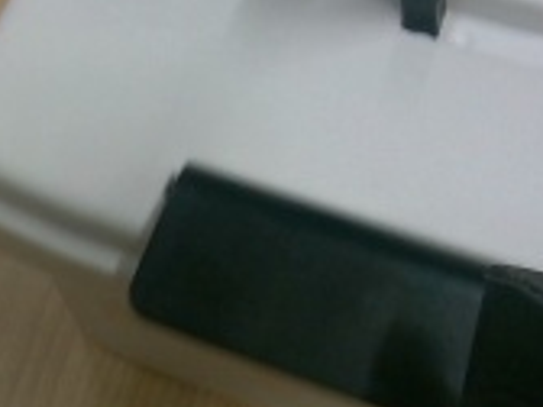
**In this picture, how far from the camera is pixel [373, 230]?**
0.130 metres

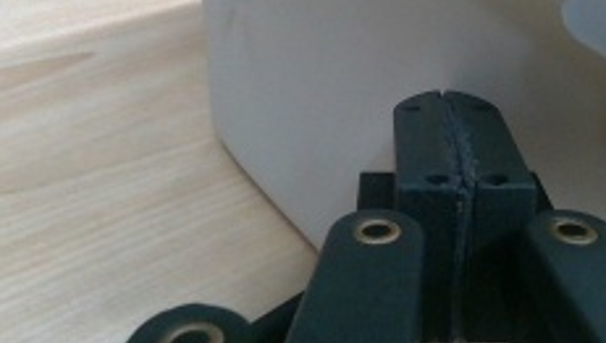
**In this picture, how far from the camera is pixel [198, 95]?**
0.228 metres

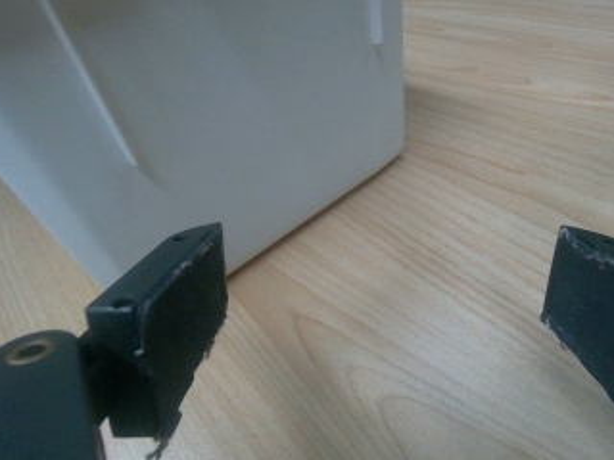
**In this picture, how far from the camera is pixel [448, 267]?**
0.161 metres

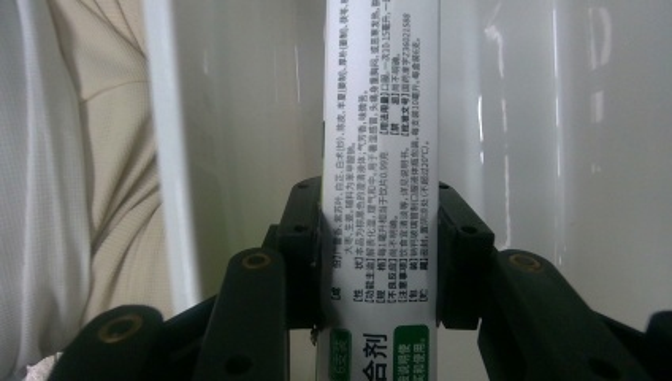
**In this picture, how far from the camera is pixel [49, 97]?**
0.235 metres

